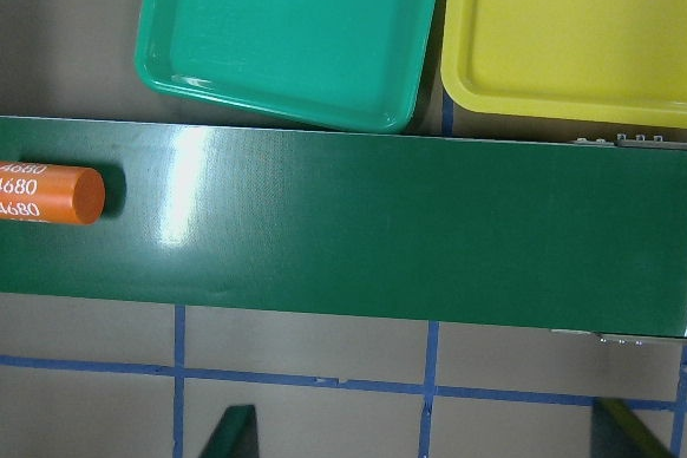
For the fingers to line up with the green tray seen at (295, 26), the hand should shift 0.090 metres to the left.
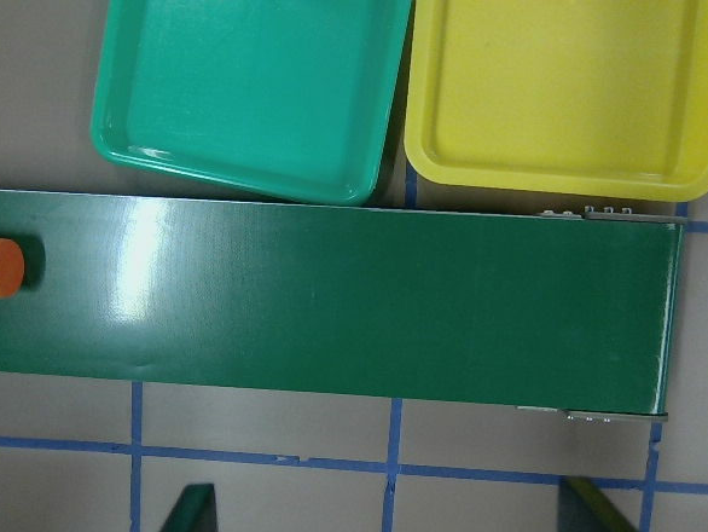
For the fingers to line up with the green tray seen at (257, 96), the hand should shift 0.088 metres to the left.
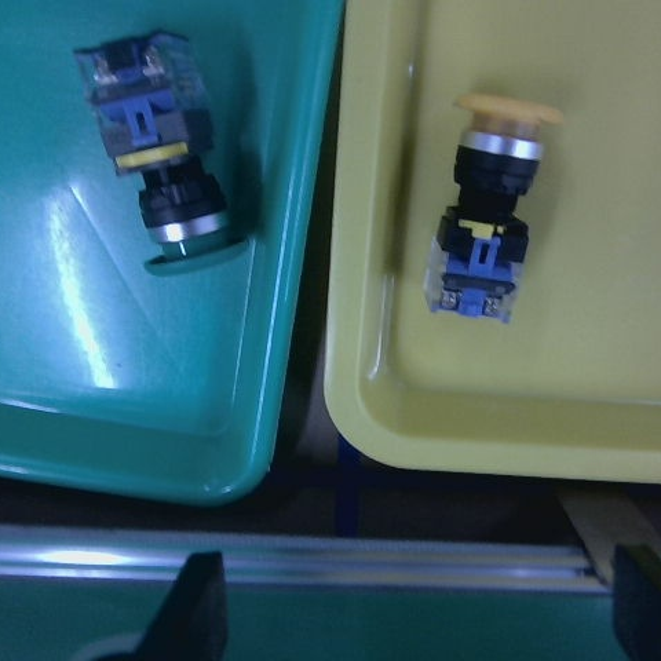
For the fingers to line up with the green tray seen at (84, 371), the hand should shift 0.132 metres to the left.
